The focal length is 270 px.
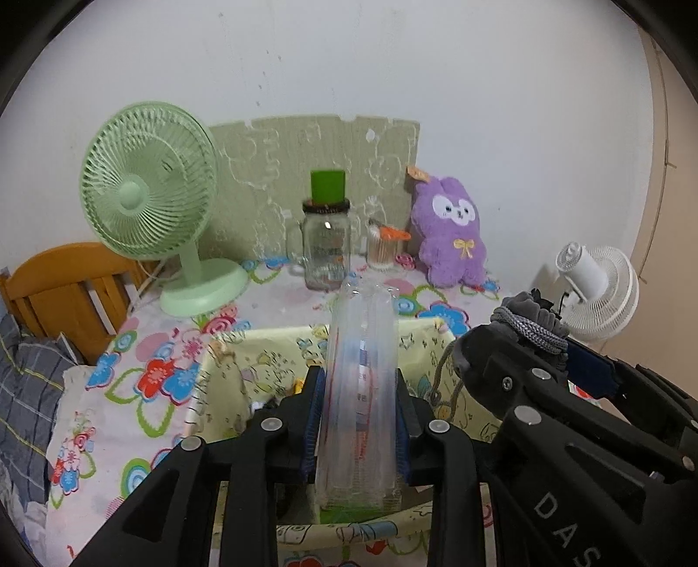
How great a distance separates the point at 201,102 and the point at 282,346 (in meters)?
0.475

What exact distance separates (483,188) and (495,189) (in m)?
0.035

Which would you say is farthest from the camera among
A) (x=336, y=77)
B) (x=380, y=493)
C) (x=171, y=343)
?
(x=336, y=77)

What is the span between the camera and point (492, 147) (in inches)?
17.88

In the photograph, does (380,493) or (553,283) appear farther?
(553,283)

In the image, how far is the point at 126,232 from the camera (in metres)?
0.238

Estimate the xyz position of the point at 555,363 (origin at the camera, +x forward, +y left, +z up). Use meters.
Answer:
(0.097, -0.095, -0.027)

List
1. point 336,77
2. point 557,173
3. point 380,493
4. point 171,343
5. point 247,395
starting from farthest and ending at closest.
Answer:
point 557,173 → point 336,77 → point 171,343 → point 247,395 → point 380,493

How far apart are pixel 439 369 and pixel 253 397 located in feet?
0.566

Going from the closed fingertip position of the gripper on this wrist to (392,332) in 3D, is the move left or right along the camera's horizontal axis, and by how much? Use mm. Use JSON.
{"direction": "right", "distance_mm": 18}

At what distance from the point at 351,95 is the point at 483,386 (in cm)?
49.9

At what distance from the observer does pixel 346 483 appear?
0.079m

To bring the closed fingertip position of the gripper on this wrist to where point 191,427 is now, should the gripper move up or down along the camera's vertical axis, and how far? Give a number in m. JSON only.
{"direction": "down", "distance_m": 0.039}

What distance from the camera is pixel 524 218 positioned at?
561 millimetres

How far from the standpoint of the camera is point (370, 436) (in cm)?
8.8

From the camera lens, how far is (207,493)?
0.053 meters

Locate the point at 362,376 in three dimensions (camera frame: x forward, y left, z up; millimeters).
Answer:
(104, -4, -28)

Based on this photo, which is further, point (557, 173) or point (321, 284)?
point (557, 173)

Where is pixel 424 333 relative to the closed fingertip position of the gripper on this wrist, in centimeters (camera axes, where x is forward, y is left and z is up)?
(9.3, -6.2, 1.0)

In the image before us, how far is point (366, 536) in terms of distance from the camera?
3.46 inches

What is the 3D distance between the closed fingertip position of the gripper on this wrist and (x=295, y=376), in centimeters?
10.9

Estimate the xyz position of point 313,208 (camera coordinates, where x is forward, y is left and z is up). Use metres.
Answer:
(0.362, 0.055, 0.137)

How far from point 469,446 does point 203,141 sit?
0.345 meters

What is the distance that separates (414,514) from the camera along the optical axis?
0.320 ft

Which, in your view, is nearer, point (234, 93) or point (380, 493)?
point (380, 493)

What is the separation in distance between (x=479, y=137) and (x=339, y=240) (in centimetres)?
38.9

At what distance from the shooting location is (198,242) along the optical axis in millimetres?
488
